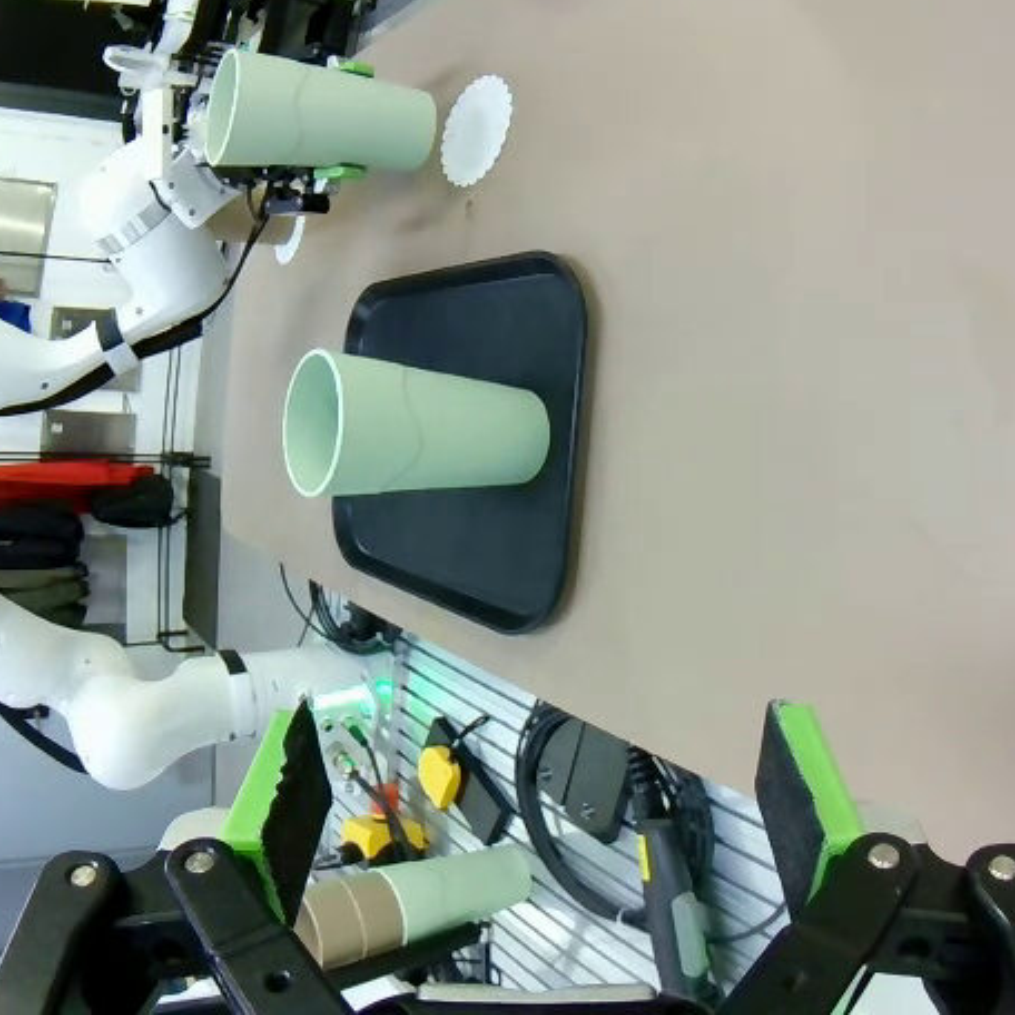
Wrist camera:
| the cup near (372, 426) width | 2.8 inches |
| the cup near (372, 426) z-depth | 17.4 inches |
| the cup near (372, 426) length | 6.8 inches |
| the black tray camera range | 23.6 inches |
